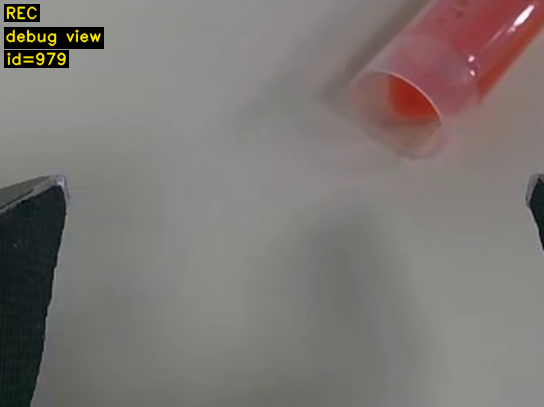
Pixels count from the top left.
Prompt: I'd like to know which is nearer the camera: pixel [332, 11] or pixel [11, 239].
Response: pixel [11, 239]

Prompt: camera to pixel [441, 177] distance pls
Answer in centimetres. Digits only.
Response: 16.7

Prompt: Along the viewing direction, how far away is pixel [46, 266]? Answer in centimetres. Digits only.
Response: 9.0

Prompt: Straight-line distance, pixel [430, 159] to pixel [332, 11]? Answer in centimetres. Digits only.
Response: 5.8

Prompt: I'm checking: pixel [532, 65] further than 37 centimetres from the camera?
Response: No

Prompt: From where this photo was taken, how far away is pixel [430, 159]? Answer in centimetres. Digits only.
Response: 17.0

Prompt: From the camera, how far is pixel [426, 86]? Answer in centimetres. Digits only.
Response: 15.8

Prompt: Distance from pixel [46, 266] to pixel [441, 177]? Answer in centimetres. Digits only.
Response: 10.7

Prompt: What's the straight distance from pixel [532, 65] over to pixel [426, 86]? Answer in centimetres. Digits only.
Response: 5.2

